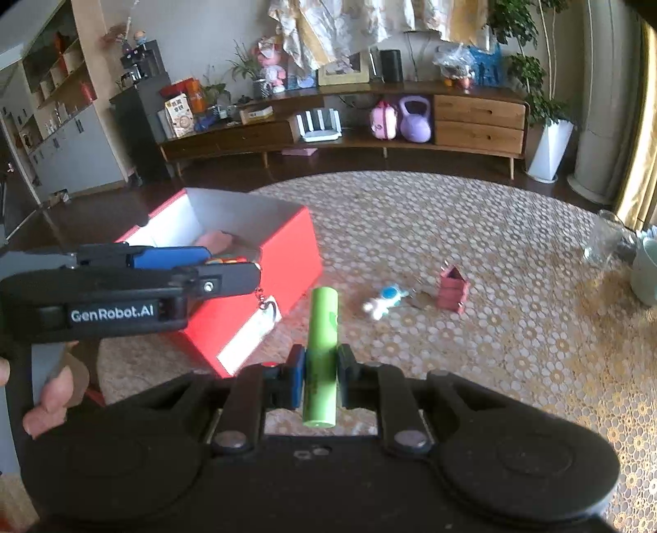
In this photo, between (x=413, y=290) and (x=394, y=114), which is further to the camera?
(x=394, y=114)

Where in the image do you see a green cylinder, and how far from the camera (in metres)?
[322,328], 0.135 metres

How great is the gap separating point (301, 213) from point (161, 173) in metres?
2.505

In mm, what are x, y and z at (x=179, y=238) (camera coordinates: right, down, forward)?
(-269, -78, 525)

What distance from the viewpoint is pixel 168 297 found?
11.2 centimetres

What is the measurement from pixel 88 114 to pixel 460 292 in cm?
337.9

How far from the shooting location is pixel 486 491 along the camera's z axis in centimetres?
3.8

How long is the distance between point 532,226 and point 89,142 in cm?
357.2

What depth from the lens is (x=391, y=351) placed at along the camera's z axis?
1.085ft

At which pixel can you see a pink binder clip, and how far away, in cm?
(452, 288), 33.7 cm

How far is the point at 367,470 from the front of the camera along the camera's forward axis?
49 mm

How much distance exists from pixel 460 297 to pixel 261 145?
186.2 cm

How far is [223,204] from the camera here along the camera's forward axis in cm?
47.2

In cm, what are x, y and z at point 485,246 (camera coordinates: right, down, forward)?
(24.9, -5.2, 42.2)

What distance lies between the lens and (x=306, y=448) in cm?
5.6

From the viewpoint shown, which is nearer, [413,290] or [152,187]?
[413,290]

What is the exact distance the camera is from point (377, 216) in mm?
517

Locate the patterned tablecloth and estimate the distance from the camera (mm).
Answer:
[493,349], 305 mm

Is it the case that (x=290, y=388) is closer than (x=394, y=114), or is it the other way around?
(x=290, y=388)

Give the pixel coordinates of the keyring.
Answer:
(267, 305)

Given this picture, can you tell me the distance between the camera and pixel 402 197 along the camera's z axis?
0.551 meters
